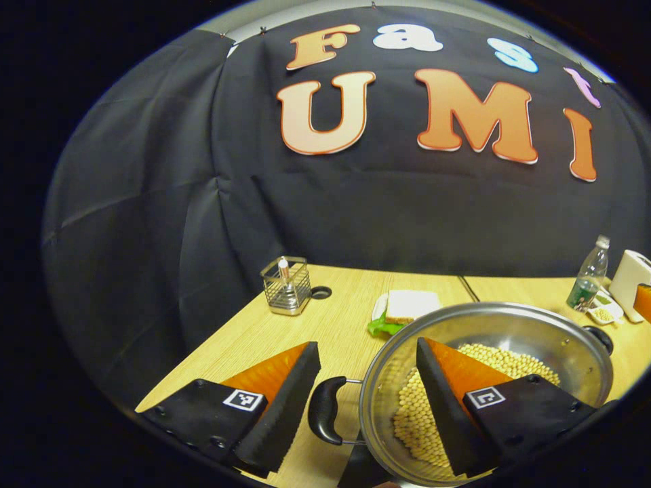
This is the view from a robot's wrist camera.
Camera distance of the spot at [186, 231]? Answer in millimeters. About 591 millimeters
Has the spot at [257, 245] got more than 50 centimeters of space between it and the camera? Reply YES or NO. YES
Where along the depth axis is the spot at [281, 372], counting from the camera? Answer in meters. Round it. About 0.09 meters
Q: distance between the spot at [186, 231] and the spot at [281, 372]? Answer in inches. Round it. About 26 inches
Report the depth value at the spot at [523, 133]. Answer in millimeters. About 301 millimeters
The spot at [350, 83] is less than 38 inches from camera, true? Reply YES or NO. YES
